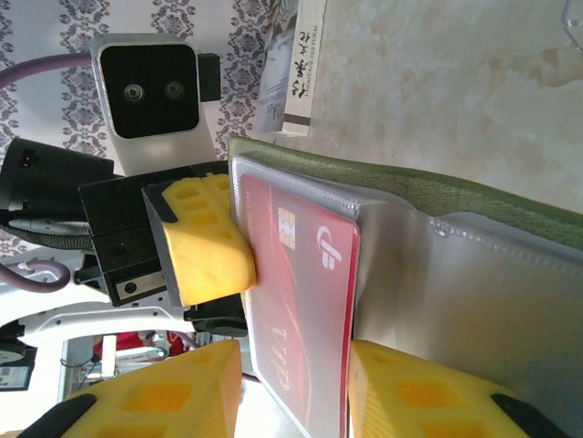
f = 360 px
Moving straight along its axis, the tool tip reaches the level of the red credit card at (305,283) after 17 mm.
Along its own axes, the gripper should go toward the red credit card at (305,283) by 3 mm right and 11 mm up.
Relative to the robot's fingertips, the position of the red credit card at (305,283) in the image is higher.
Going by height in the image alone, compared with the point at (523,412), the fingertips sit higher.
